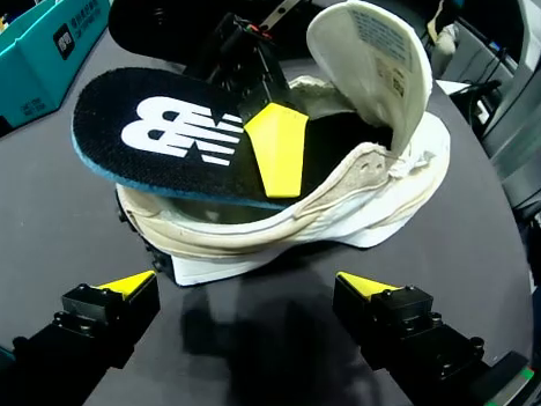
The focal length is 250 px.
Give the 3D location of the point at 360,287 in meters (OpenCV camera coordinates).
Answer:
(0.039, 0.037, 0.098)

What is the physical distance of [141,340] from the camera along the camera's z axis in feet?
0.50

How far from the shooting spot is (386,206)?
0.15 metres

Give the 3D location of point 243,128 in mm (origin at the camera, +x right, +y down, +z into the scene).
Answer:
(-12, -34, 110)

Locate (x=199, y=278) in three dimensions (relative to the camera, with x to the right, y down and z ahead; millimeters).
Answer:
(-50, 54, 164)

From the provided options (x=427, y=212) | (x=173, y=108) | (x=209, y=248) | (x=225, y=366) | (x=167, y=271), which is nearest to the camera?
(x=173, y=108)

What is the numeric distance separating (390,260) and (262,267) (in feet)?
0.36

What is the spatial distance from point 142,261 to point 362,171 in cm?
17.7

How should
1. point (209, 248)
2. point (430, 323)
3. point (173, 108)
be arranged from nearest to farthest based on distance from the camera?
point (430, 323) → point (173, 108) → point (209, 248)

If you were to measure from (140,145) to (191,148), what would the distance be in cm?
2.0

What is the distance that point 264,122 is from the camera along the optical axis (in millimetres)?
103

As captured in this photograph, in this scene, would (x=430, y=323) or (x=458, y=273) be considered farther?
(x=458, y=273)

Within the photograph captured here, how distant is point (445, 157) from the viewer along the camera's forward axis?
0.17 metres

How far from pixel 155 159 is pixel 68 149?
0.26 metres

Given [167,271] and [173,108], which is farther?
[167,271]

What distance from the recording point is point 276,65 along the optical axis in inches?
4.45

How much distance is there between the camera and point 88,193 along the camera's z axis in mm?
200

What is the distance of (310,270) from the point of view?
18.7cm

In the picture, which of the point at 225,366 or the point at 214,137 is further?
the point at 225,366

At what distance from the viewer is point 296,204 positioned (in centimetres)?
10.9

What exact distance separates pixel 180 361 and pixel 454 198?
1.024ft

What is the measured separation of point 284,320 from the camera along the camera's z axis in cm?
17.0

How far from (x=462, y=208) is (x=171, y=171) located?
29.1 cm
